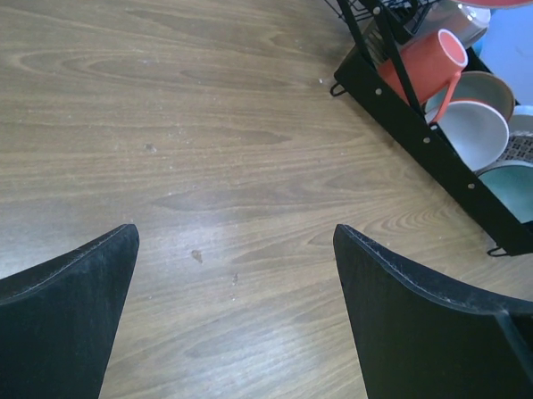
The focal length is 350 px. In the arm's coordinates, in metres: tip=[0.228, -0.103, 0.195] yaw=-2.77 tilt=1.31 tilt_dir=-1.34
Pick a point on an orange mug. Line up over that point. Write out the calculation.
Orange mug: at (435, 60)
Where the gripper would land: (143, 286)
Offset right in the image ≈ 0.303 m
Offset up in the image ≈ 0.279 m
Image right, in the arm's axes = (cos(yaw), sin(yaw)) = (cos(-2.77), sin(-2.77)) = (-0.932, -0.363)
Image up, in the arm's axes = (-sin(yaw), cos(yaw)) = (0.363, -0.932)
Move = offset right × image right + offset up × image up = 0.303 × (-0.932, -0.363) + 0.279 × (0.363, -0.932) = (-0.181, -0.370) m
New position = tip + move = (0.228, -0.103) + (-0.181, -0.370) = (0.047, -0.473) m
Length of the move = √((-0.181)² + (-0.370)²) = 0.412 m
Lined up before moving (within 0.02 m)? 0.412 ≥ 0.02, so no
